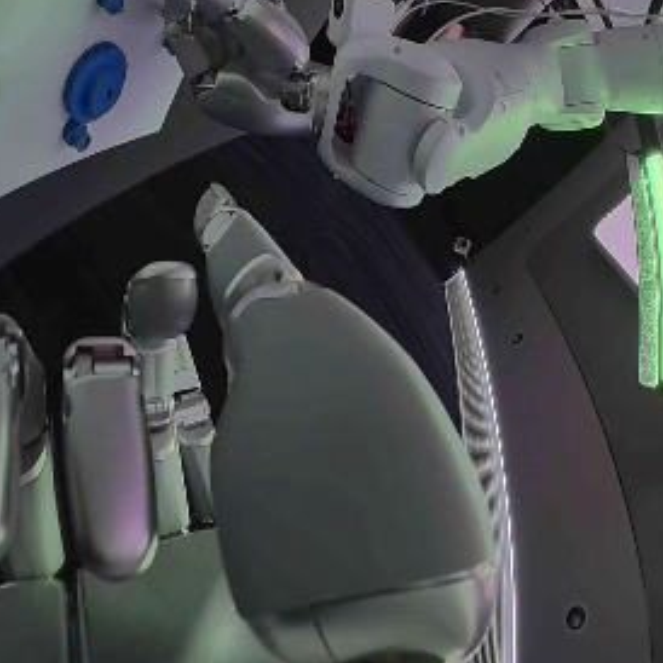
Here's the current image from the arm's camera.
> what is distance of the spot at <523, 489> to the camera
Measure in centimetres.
145
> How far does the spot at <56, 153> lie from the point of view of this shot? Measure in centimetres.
20
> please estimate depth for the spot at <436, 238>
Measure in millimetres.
2866
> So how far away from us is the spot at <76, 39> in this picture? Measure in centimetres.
14
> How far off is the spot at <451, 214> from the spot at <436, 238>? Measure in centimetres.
22
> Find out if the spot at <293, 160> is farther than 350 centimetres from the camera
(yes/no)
no
